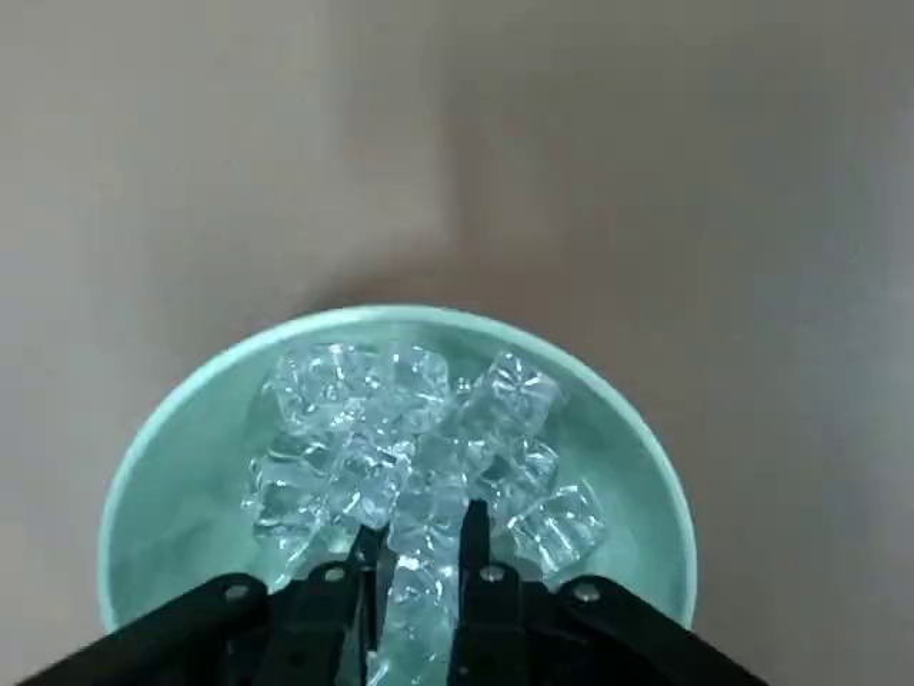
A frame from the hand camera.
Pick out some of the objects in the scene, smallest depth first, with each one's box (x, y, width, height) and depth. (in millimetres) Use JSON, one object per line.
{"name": "light green bowl", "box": [99, 306, 598, 324], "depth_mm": 138}
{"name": "clear ice cube", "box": [267, 343, 123, 90], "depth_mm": 151}
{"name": "clear ice cube", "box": [451, 377, 23, 27], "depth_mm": 152}
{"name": "clear ice cube", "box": [390, 346, 61, 88], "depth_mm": 153}
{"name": "clear ice cube", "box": [508, 483, 99, 94], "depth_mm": 156}
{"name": "clear ice cube", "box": [410, 430, 56, 49], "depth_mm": 156}
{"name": "clear ice cube", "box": [266, 433, 70, 43], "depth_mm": 157}
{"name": "clear ice cube", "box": [387, 472, 81, 90], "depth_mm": 157}
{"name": "clear ice cube", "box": [327, 434, 81, 95], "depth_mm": 158}
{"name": "clear ice cube", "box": [243, 453, 85, 87], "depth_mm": 158}
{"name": "clear ice cube", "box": [376, 557, 82, 129], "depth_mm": 160}
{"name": "clear ice cube", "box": [246, 536, 62, 56], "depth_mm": 161}

